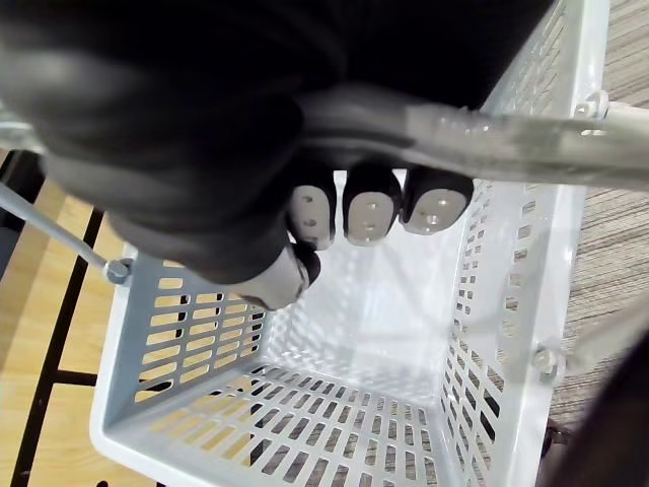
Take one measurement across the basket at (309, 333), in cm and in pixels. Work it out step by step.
Actual size ≈ 27.0 cm
Edge pixels: (107, 333), (561, 333)
Apparent size = 561 - 107 = 454 px
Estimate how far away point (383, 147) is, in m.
0.067
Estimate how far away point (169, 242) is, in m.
0.066
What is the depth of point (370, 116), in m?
0.062
